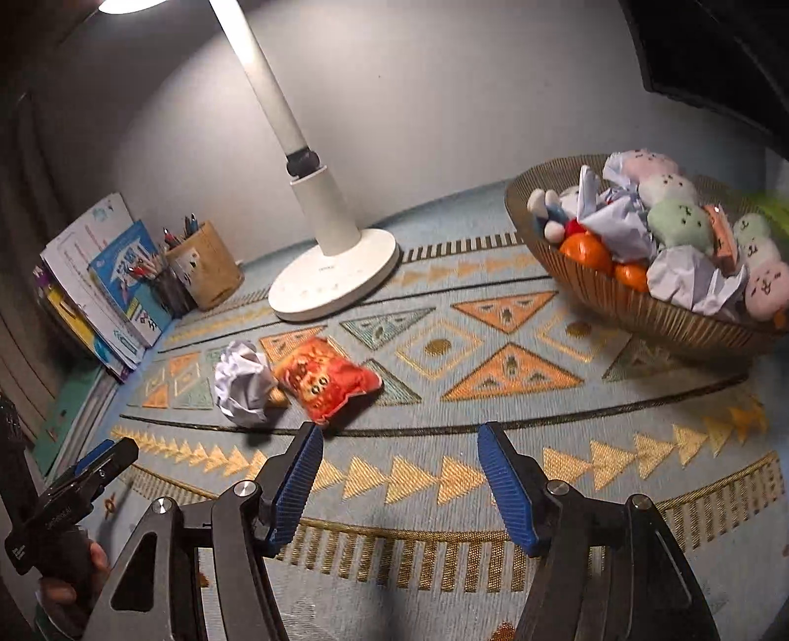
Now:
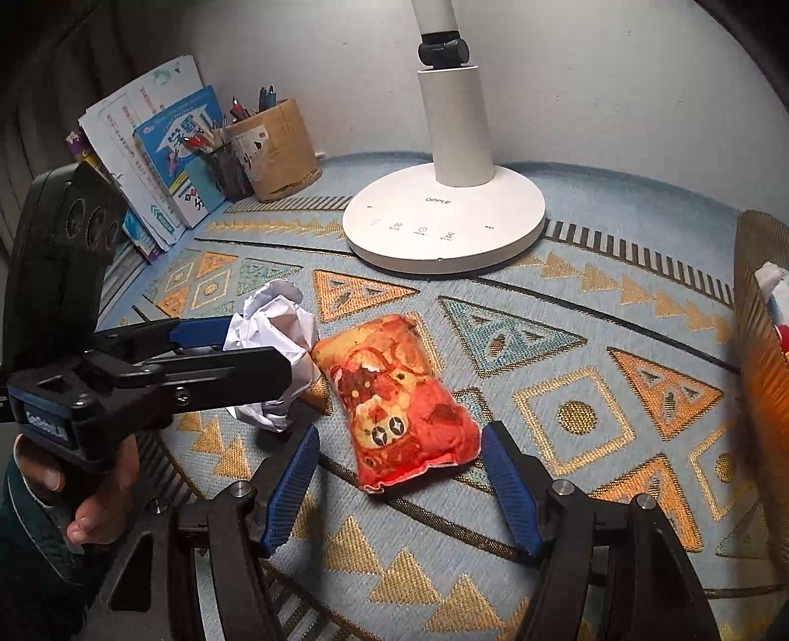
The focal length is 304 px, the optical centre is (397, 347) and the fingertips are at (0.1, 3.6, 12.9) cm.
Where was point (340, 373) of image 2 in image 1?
[288, 373]
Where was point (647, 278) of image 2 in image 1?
[478, 255]
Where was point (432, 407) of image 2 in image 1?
[340, 366]
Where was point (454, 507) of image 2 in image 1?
[377, 420]
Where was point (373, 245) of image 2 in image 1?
[292, 308]
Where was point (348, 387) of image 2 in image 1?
[293, 376]
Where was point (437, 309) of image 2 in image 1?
[339, 329]
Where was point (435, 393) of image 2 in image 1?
[341, 361]
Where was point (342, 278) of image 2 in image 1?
[278, 336]
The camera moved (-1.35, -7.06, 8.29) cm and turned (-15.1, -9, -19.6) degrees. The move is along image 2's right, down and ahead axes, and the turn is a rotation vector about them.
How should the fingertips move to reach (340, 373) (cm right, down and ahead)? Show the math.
In image 1: (288, 373)
Lens distortion: small
Corrected for the turn = (288, 373) rotated by (15.1, 9, 19.6) degrees = (348, 264)
Parallax in y = 264 - 373 = -109 px
Pixels from centre = 264 - 347 = -83 px
Depth = (focal length * move down - pixels from centre * move ahead) / parallax = (304 * (-7.06) - (-83) * 8.29) / (-109) = (-2146.24 - (-688.07)) / (-109) = -1458.17 / (-109) = 13.4 cm
Right of the camera = (x - centre x) * depth / focal length = (340 - 397) * 13.4 / 304 = -2.5 cm
Down from the camera = (y - centre y) * depth / focal length = (373 - 347) * 13.4 / 304 = 1.1 cm
From the fingertips = (right, down, depth) - fingertips = (-2.5, 1.1, 13.4) - (0.1, 3.6, 12.9) = (-2.6, -2.5, 0.5) cm
Between the fingers? no
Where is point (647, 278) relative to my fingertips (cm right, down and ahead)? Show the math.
In image 1: (478, 255)
Lens distortion: too large to triangulate
Depth ~ 15.0 cm
Right of the camera ~ 16.9 cm
Down from the camera ~ -4.7 cm
From the fingertips = (right, down, depth) - fingertips = (16.9, -4.7, 15.0) - (0.1, 3.6, 12.9) = (16.8, -8.3, 2.1) cm
Between the fingers? no
